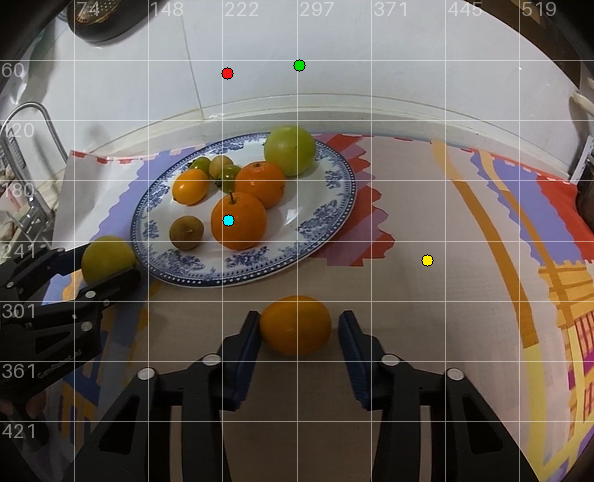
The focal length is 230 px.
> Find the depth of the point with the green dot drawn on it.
201 mm
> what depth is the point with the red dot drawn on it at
207 mm
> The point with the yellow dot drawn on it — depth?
149 mm
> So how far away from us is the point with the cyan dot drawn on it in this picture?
141 mm
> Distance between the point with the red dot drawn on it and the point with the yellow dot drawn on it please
299 mm
